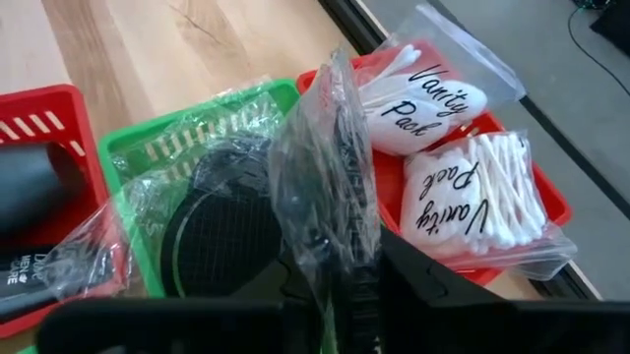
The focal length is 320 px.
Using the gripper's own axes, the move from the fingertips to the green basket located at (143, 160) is 10 centimeters left, 1 centimeter up and 6 centimeters forward.
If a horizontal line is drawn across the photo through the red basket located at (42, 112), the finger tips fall below it.
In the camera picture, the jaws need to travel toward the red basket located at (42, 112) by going up.
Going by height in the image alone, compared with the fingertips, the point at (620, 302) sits lower.
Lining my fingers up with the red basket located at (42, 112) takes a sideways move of 16 centimeters left.
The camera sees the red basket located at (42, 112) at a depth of 17 centimeters.
